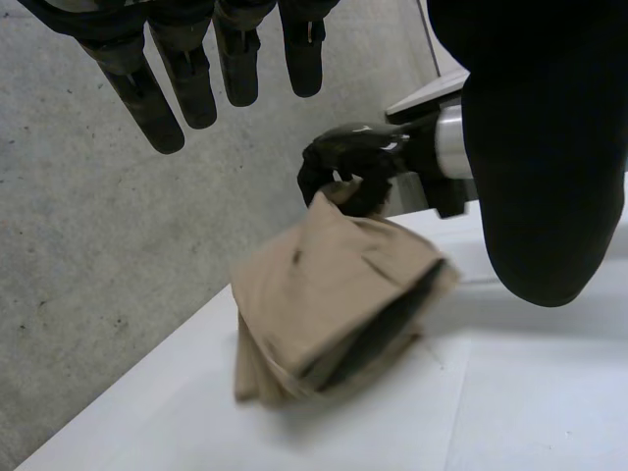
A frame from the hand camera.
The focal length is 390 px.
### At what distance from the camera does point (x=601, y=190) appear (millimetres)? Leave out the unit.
230

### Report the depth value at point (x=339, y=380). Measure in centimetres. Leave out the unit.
37.9

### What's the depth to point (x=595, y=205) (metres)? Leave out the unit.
0.235

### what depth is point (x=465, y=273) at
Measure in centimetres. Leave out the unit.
50.9

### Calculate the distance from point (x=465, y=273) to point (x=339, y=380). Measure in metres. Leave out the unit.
0.238

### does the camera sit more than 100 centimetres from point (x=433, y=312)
no

